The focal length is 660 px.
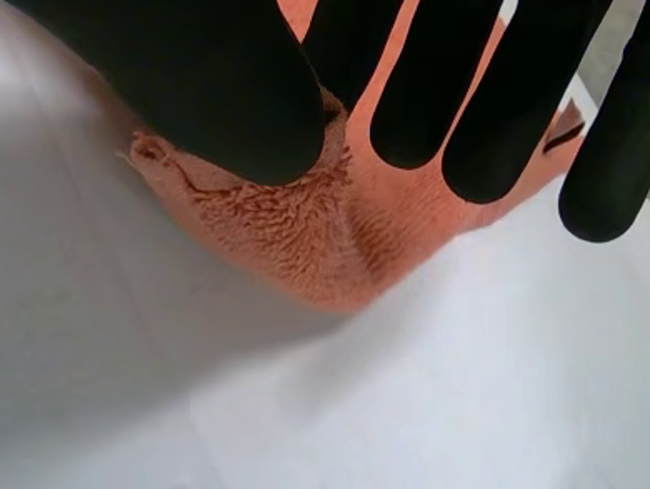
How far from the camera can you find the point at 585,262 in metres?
0.373

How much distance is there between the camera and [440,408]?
21.9cm

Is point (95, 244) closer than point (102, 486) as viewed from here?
No

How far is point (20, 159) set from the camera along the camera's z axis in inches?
6.09

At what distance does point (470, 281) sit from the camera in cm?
26.8

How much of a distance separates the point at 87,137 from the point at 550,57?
4.45 inches

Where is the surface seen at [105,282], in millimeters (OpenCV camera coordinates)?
(-49, 9, 156)

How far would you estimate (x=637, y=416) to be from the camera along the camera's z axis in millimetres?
327

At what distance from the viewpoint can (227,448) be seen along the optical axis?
158 millimetres

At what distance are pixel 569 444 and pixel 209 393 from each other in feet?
0.567

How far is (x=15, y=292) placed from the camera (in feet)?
0.463

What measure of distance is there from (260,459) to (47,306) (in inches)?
2.38

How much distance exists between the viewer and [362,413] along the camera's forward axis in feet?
0.631

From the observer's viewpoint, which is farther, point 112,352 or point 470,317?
point 470,317

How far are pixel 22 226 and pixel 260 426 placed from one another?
0.235 ft

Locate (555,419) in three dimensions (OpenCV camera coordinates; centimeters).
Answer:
(9.6, 7.3, 26.8)

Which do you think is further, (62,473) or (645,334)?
(645,334)
